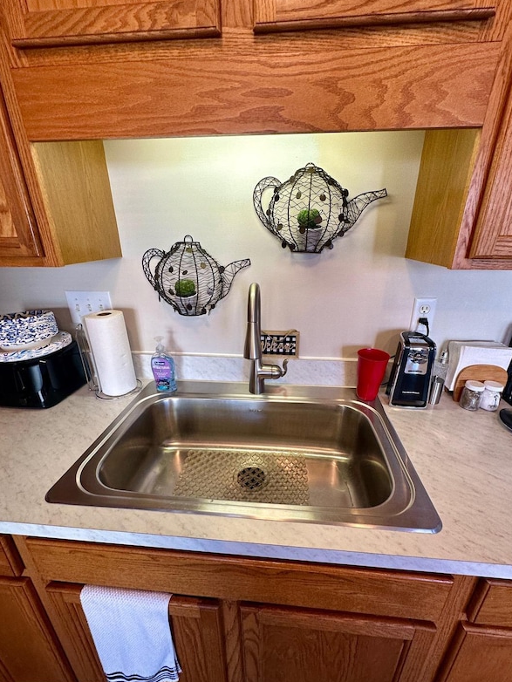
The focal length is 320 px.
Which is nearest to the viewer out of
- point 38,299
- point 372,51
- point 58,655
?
point 372,51

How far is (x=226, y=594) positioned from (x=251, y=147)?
46.3 inches

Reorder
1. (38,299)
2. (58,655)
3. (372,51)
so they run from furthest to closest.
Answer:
(38,299), (58,655), (372,51)

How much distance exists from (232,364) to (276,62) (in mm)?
870

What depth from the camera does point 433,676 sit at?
0.71 meters

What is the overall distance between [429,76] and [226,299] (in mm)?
776

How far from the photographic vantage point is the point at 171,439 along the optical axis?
118 centimetres

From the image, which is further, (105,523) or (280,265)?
(280,265)

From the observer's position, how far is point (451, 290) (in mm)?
1053

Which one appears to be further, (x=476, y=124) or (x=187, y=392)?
(x=187, y=392)

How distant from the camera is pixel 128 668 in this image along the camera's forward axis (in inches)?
29.9

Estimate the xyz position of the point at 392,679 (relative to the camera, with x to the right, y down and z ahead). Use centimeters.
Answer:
(33, 82, 73)

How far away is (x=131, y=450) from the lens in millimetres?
1001

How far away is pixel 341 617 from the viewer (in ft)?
2.21

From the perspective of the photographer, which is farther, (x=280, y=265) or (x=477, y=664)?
(x=280, y=265)

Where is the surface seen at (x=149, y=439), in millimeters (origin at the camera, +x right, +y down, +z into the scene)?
(-371, 348, 1106)

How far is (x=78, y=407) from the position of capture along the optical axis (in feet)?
3.58

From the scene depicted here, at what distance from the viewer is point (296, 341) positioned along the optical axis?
1.16 m

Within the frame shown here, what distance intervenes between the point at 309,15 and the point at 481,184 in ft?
1.55

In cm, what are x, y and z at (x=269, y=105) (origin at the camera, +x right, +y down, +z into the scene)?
(3, -48, 66)

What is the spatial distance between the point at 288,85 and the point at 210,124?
0.17 m

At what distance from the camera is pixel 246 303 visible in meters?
1.14

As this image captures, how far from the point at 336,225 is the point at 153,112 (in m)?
0.57
